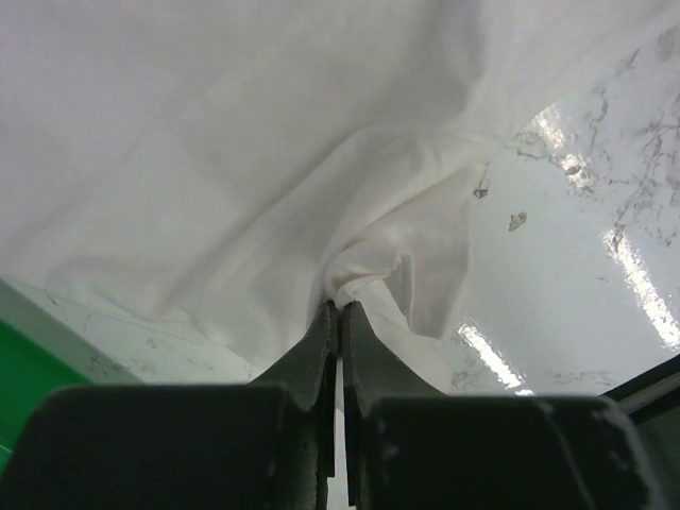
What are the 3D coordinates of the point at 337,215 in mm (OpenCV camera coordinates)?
(-4, -20, 197)

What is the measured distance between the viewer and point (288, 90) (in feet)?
0.57

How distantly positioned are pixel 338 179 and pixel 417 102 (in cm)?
4.7

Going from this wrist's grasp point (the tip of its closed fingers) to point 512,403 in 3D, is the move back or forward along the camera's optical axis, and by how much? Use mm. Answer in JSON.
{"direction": "back", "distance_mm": 116}

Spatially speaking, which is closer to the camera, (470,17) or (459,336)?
(470,17)

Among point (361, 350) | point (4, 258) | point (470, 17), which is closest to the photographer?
point (361, 350)

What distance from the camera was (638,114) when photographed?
0.18 metres

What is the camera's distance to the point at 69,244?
0.670 feet

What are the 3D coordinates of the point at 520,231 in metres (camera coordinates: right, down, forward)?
(0.086, -0.013, 0.206)

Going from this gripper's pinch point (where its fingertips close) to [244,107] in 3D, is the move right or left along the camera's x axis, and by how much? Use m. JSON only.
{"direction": "left", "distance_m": 0.042}

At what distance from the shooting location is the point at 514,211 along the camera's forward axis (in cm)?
20.1

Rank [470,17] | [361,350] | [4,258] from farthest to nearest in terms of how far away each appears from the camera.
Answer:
[4,258] > [470,17] > [361,350]

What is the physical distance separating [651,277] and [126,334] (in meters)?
0.29

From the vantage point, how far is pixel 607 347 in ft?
0.79

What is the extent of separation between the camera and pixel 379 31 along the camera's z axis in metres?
0.17

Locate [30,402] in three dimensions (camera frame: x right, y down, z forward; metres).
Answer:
(-0.159, 0.073, 0.207)

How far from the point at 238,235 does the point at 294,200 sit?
34 millimetres

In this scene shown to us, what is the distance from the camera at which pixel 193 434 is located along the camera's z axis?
1.25 inches

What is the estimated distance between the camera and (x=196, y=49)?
0.17m

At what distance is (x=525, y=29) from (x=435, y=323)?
140 millimetres

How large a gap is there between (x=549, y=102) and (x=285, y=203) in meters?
0.12

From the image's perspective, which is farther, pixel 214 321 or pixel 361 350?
pixel 214 321

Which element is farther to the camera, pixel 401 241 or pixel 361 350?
pixel 401 241

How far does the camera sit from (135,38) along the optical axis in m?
0.17

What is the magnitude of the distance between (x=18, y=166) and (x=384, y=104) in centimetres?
16.6

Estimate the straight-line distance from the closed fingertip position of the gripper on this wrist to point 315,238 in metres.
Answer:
0.06

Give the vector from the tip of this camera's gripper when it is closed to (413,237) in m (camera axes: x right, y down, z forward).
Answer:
(0.033, -0.027, 0.042)
